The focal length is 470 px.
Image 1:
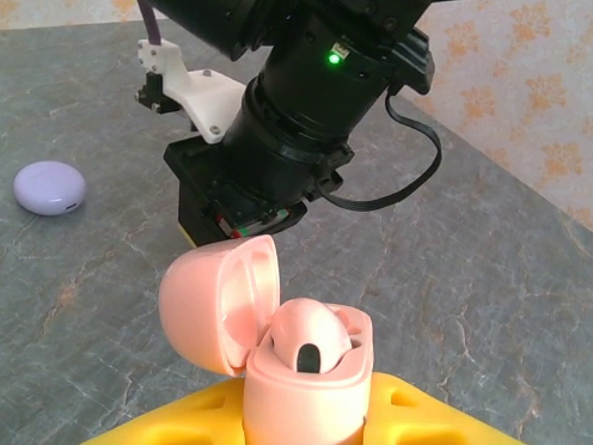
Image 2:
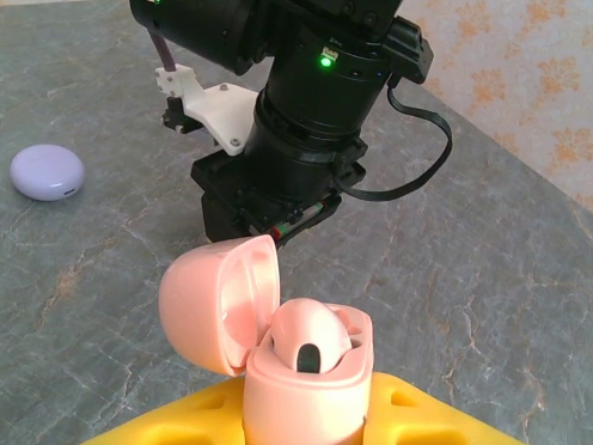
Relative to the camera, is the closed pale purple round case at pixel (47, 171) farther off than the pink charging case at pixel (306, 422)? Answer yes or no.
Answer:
Yes.
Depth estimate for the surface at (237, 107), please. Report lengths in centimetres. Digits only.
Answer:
31.1
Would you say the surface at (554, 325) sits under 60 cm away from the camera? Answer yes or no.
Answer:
Yes.
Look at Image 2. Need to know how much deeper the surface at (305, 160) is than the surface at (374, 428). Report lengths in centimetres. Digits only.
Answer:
18.5
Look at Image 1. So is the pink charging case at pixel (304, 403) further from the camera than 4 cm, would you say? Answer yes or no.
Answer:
Yes.
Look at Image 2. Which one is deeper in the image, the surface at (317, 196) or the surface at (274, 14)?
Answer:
surface at (317, 196)
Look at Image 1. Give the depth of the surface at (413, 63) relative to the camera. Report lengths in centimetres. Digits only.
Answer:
20.9
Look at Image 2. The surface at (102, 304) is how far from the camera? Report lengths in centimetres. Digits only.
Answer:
30.4
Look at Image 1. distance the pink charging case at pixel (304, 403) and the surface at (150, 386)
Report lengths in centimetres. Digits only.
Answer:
25.1
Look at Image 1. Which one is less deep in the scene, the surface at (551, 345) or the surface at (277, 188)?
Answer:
surface at (277, 188)
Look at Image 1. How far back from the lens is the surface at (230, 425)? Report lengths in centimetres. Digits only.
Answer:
6.9
